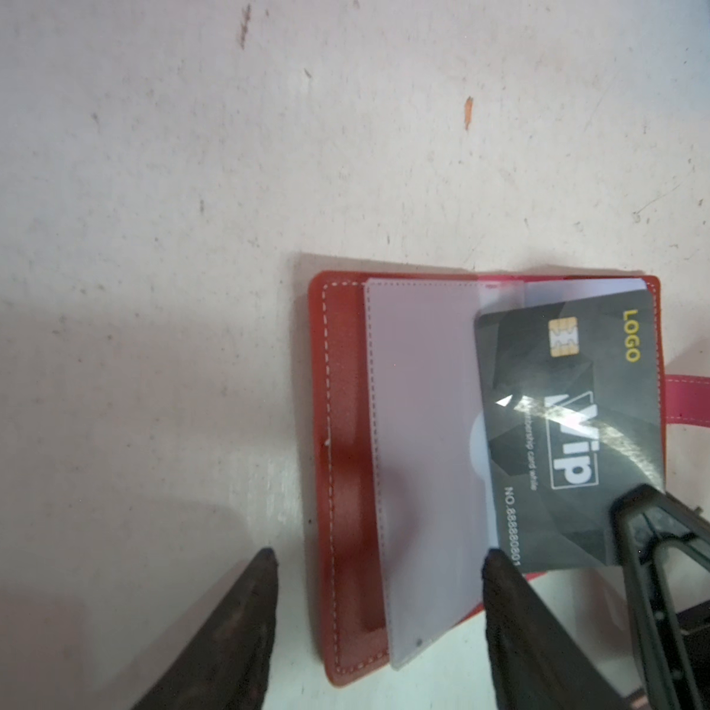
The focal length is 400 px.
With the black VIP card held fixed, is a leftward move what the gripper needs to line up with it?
no
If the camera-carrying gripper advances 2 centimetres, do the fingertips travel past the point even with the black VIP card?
no
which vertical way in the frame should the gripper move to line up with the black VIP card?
up
